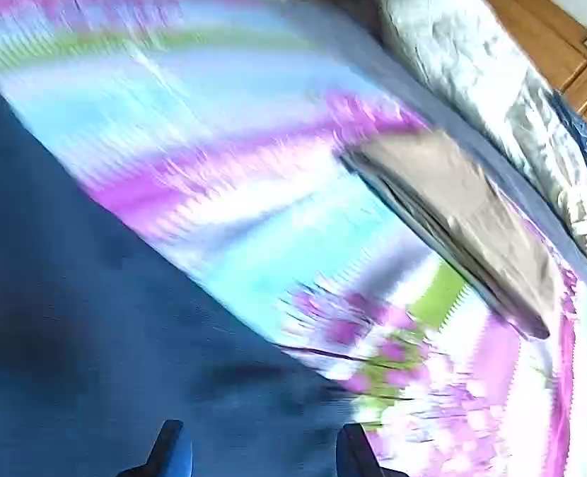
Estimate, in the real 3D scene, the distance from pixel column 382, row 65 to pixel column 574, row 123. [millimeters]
Around 650 mm
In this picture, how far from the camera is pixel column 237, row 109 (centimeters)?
Around 38.8 cm
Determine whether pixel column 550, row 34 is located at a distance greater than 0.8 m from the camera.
Yes
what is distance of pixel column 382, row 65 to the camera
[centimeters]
Around 83.4 cm
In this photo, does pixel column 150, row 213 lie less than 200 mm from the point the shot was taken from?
No
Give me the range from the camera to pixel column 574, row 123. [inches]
Around 40.9 in
